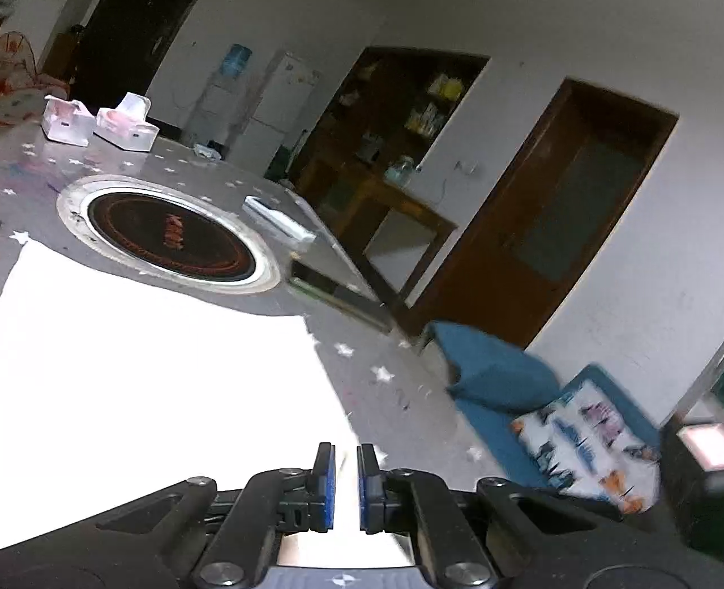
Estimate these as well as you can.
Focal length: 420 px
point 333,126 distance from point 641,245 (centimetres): 383
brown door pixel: 558,225
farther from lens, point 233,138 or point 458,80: point 233,138
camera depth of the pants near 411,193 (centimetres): no pants in this image
